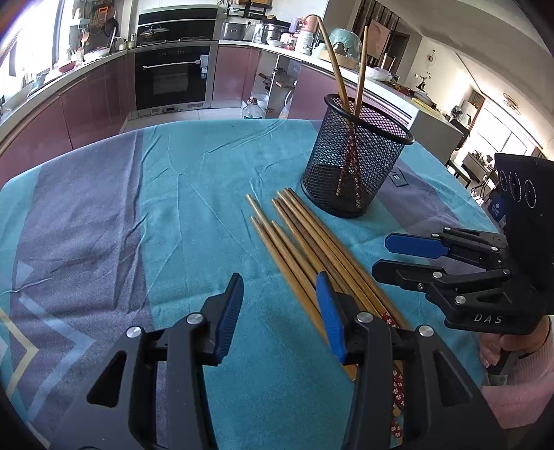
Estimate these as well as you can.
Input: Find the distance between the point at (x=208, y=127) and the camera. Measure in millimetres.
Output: 252mm.
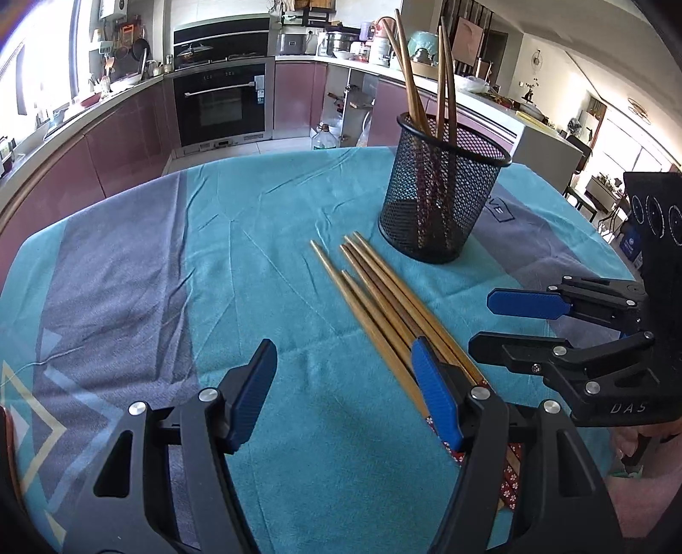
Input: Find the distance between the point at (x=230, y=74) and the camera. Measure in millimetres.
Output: 1444mm.
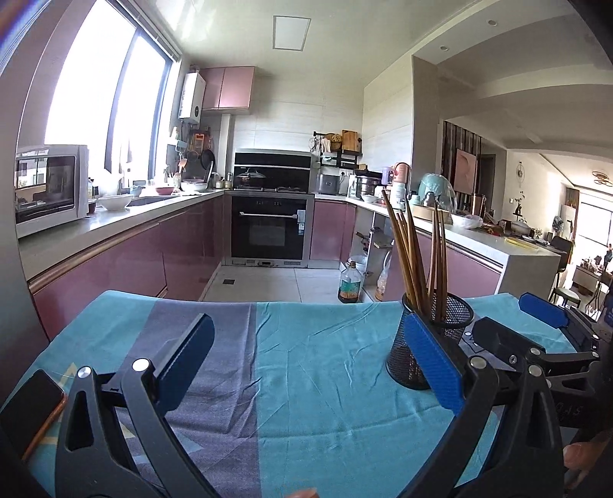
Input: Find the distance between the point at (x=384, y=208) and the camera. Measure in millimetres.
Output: 1512mm.
